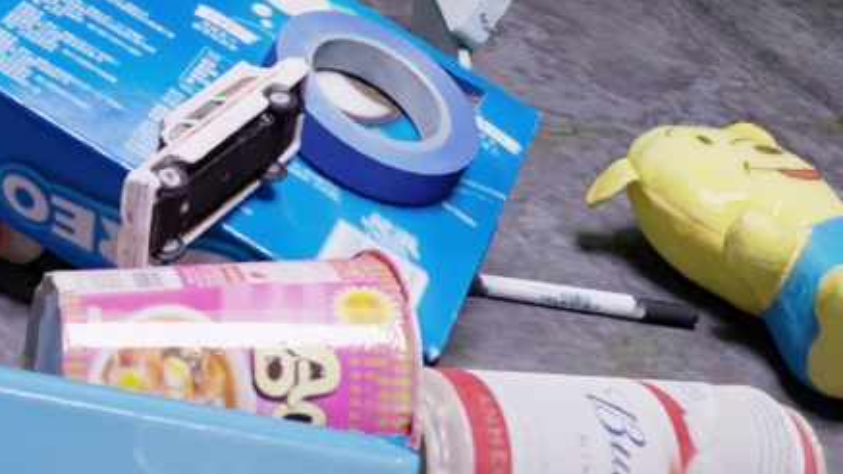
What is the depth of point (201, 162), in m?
0.599
